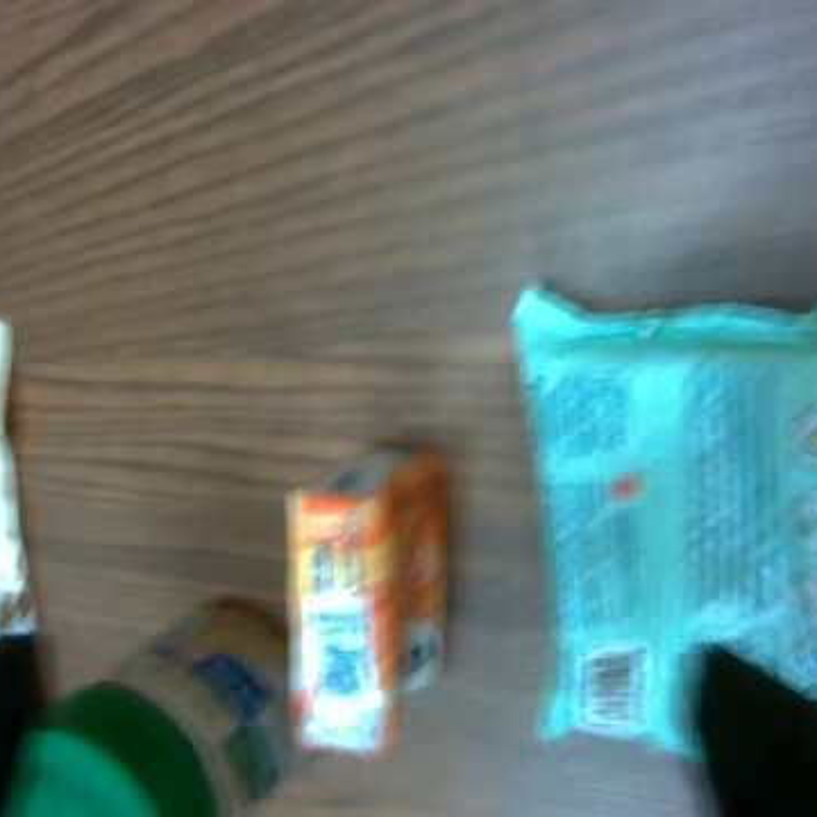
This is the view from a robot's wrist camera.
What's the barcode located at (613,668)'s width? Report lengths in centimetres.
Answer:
1.5
